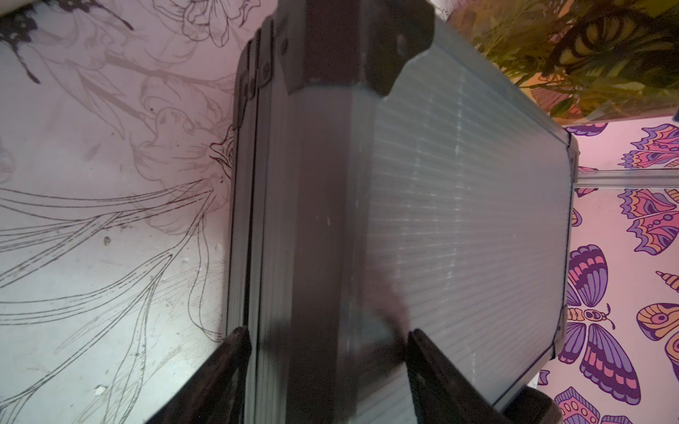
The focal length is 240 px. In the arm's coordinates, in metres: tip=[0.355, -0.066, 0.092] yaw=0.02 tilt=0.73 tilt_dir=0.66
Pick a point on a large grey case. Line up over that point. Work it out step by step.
Large grey case: at (406, 170)
Where the gripper would land: (329, 342)
Offset right in the picture ≈ 0.021 m
Offset up in the picture ≈ 0.064 m
Picture right, in the arm's axes = (cos(yaw), sin(yaw)) = (cos(0.02), sin(0.02)) = (1.000, 0.020)
Picture up, in the arm's axes = (-sin(yaw), cos(yaw)) = (-0.020, 1.000)
Move = offset right × picture right + offset up × picture up = 0.021 × (1.000, 0.020) + 0.064 × (-0.020, 1.000) = (0.020, 0.064) m
New position = tip + move = (0.355, -0.066) + (0.020, 0.064) = (0.375, -0.002) m
Length of the move = √(0.020² + 0.064²) = 0.067 m
Already lined up (within 0.02 m)? 0.067 ≥ 0.02, so no
